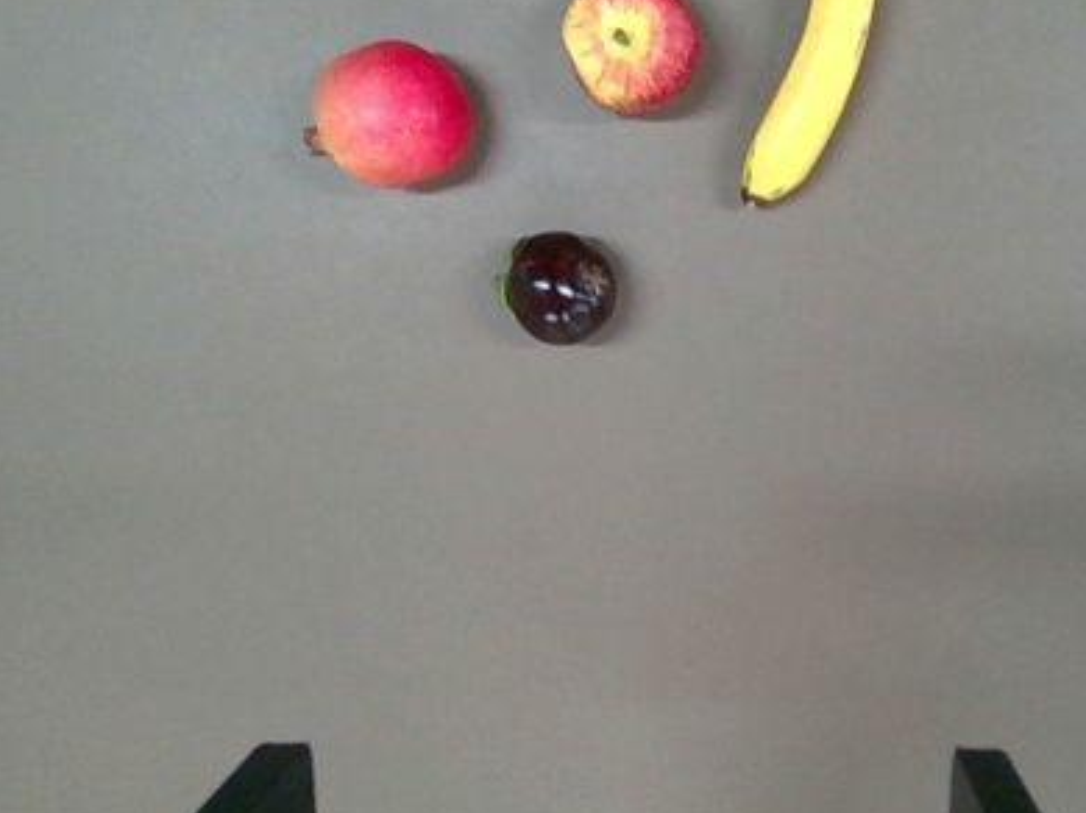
The plain dark red fruit width in centimeters? Number only. -> 5.9
